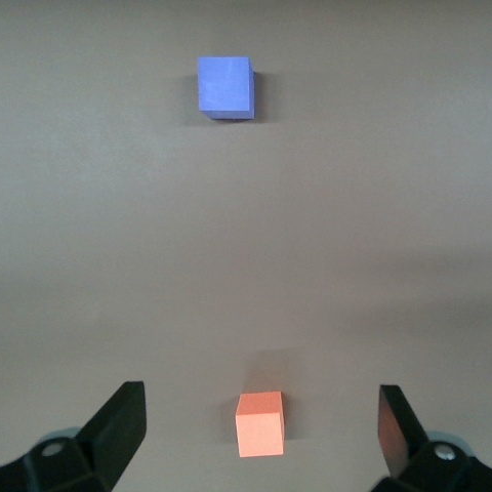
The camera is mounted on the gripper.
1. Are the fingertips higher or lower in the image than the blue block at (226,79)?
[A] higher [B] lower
B
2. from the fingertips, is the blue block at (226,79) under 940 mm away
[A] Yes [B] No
A
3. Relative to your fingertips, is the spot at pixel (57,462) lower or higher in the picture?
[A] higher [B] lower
B
